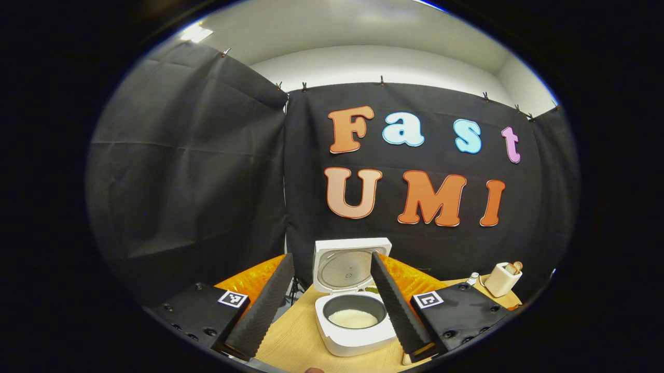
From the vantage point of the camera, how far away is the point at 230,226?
62.7cm

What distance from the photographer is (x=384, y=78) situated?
0.803m

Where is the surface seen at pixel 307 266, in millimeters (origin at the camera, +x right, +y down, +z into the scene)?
(-177, 624, 1033)

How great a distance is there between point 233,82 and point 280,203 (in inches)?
34.06

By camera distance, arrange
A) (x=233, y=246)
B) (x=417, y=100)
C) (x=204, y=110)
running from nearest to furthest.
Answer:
(x=204, y=110) < (x=233, y=246) < (x=417, y=100)

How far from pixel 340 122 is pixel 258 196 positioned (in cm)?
65.7

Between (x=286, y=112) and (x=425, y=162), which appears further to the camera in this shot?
(x=286, y=112)

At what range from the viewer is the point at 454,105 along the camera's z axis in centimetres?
64.0

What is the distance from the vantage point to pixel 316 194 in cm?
98.3

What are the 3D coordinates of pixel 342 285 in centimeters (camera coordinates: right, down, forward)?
(3.1, 38.9, 48.4)

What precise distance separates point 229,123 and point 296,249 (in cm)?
96.0

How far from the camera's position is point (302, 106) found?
99.7 cm

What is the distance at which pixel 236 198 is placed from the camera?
2.219 feet

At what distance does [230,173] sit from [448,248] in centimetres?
115.4

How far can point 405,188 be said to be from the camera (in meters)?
0.766

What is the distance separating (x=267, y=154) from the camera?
0.889 metres

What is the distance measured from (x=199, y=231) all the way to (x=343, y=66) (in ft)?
4.548

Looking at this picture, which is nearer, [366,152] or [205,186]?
[205,186]

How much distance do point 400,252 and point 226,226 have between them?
864 millimetres

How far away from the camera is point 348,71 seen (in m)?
0.879

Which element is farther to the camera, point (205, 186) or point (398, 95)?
point (398, 95)

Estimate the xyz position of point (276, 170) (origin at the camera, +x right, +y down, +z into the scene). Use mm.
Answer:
(-350, -121, 971)

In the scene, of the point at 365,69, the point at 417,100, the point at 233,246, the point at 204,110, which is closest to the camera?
the point at 204,110
